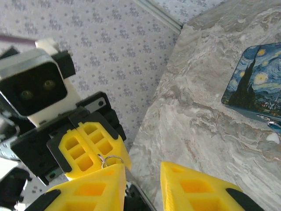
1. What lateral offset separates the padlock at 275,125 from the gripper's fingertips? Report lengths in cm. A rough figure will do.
right 22
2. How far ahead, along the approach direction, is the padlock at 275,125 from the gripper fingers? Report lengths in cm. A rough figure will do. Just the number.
17
